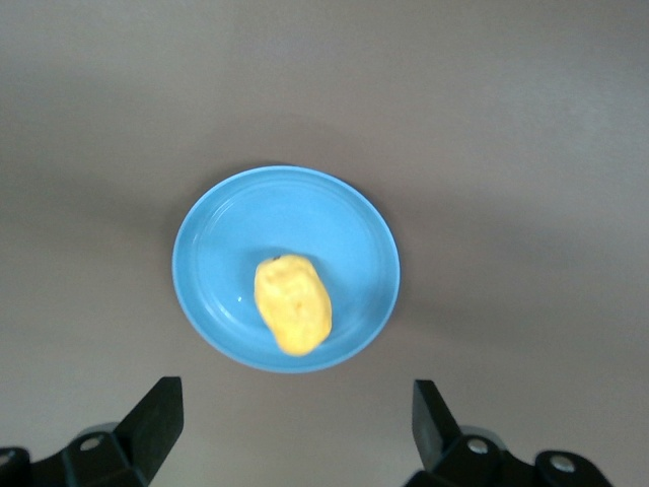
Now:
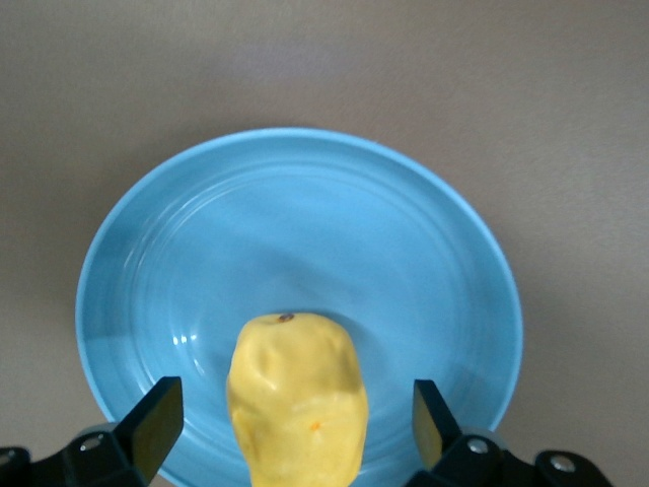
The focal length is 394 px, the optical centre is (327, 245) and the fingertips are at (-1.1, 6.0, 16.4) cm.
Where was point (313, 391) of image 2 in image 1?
[294, 288]
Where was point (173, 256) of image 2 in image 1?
[218, 231]
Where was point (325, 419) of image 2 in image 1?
[302, 300]
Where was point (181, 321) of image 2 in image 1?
[224, 265]
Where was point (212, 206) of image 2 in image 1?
[237, 204]
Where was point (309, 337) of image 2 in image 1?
[289, 265]
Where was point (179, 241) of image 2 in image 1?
[221, 223]
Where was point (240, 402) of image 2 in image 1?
[262, 299]
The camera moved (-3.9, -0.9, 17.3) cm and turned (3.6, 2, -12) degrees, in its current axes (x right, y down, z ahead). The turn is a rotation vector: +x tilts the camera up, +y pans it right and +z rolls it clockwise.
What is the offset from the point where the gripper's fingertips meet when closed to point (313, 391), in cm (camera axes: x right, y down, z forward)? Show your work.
Match in image 1: (294, 288)
Lens distortion: small
With the camera's turn undone = (294, 288) rotated by (-3.6, -2, 12) degrees = (269, 304)
Shift in y = 304 - 391 = -87 px
Pixels from centre = 304 - 245 = 59 px
Depth = (focal length * move down - pixels from centre * move ahead) / shift = (394 * (-0.9) - 59 * 17.3) / (-87) = (-354.6 - 1020.7) / (-87) = -1375.3 / (-87) = 15.8 cm
Right of the camera = (x - centre x) * depth / focal length = (313 - 327) * 15.8 / 394 = -0.6 cm
Down from the camera = (y - centre y) * depth / focal length = (391 - 245) * 15.8 / 394 = 5.9 cm
Offset = (right, down, depth) - fingertips = (-0.6, 5.9, 15.8) - (-1.1, 6.0, 16.4) = (0.5, -0.1, -0.6) cm
Would closing now pinch that exact spot? yes
